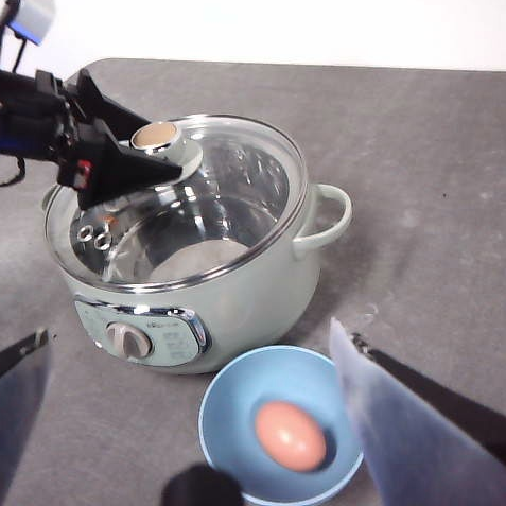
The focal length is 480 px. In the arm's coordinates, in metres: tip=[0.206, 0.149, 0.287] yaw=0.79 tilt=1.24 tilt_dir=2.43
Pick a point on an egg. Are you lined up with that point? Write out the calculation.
Egg: pixel (290, 436)
Going straight down, the gripper lands at: (234, 477)
Offset right in the picture ≈ 0.027 m
Offset up in the picture ≈ 0.092 m
Picture right, in the arm's axes = (cos(yaw), sin(yaw)) = (cos(0.79), sin(0.79)) = (0.704, 0.710)
Picture up, in the arm's axes = (-sin(yaw), cos(yaw)) = (-0.710, 0.704)
Move = offset right · picture right + offset up · picture up = 0.027 · (0.704, 0.710) + 0.092 · (-0.710, 0.704) = (-0.046, 0.084) m
New position = tip + move = (0.206, 0.149) + (-0.046, 0.084) = (0.160, 0.233) m
Distance to move = √((-0.046)² + 0.084²) = 0.096 m
Lined up (within 0.02 m)? 0.096 ≥ 0.02, so no
